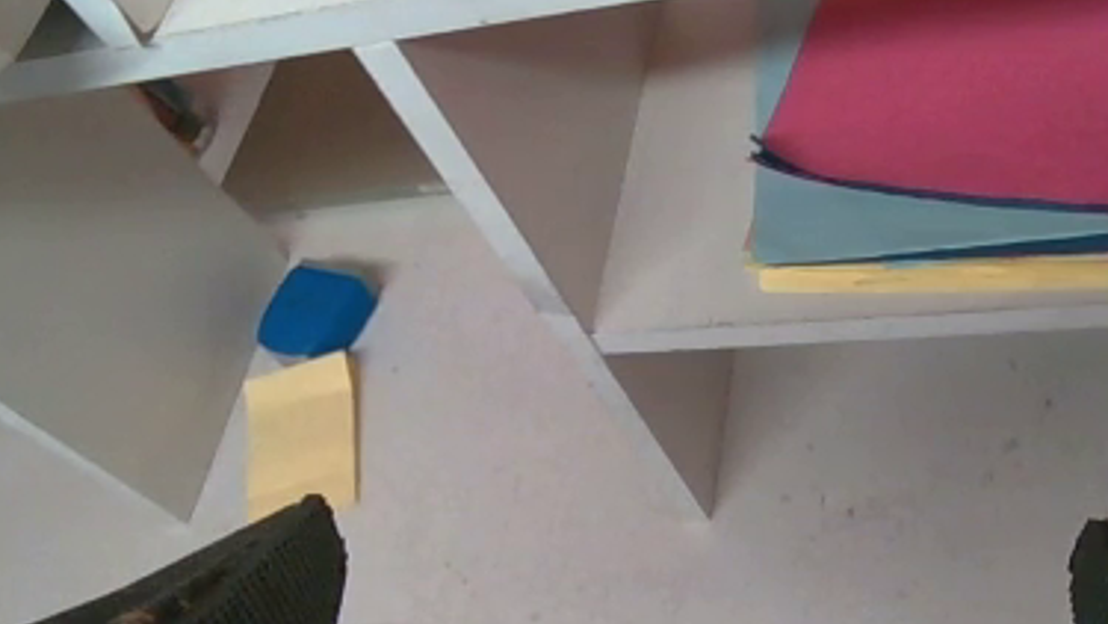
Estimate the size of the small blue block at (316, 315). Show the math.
Physical size: about 4.6 cm
Edges: (274, 294), (359, 336)
Size in the image = sqrt((359 - 274)^2 + (336 - 294)^2) = 95 px
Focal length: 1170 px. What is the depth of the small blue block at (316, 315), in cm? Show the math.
Distance from the camera = focal length * physical size / size in the image = 1170 * 4.6 / 95 = 56.7 cm
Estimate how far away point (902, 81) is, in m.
0.342
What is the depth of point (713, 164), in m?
0.362
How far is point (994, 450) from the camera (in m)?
0.423
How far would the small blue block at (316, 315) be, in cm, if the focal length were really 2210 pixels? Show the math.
Distance from the camera = focal length * physical size / size in the image = 2210 * 4.6 / 95 = 107.0 cm
